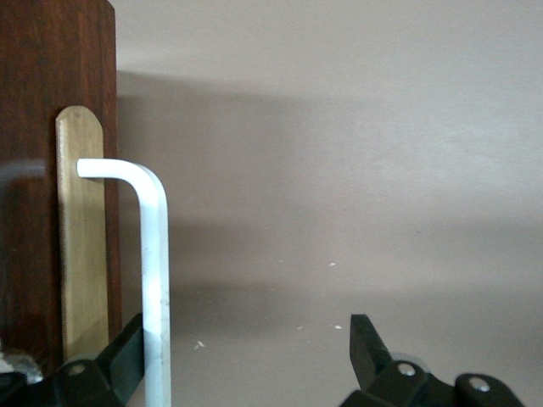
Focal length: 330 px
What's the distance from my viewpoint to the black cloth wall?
not in frame

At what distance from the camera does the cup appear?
cup not found

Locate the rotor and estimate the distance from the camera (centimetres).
not in this picture

